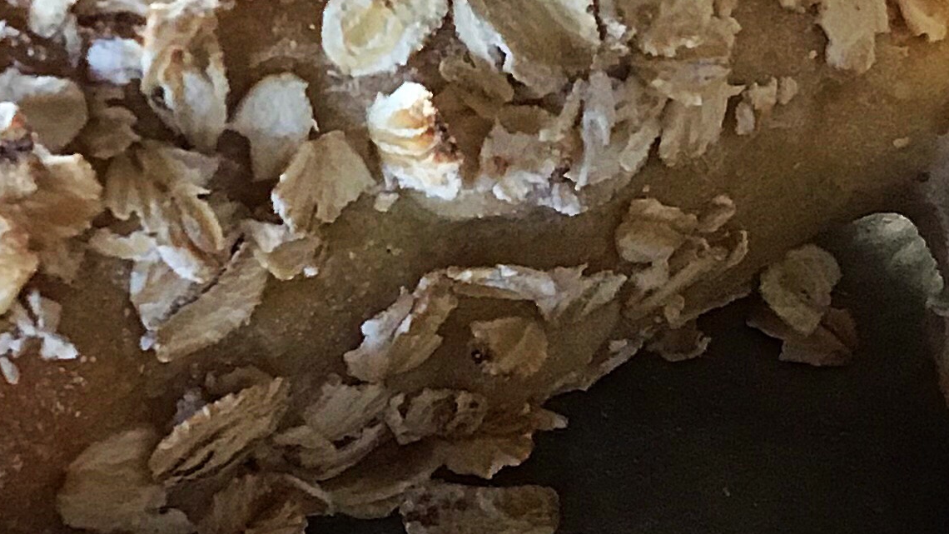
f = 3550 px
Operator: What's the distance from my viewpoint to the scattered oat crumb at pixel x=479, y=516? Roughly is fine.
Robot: 247 mm
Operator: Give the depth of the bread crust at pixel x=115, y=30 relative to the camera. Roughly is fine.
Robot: 208 mm
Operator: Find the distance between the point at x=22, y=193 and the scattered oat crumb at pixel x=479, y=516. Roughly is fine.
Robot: 58 mm
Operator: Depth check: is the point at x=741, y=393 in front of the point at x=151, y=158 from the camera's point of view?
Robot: No
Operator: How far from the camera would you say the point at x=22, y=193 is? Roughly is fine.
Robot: 204 mm
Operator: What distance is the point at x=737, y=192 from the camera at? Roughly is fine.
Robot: 226 mm
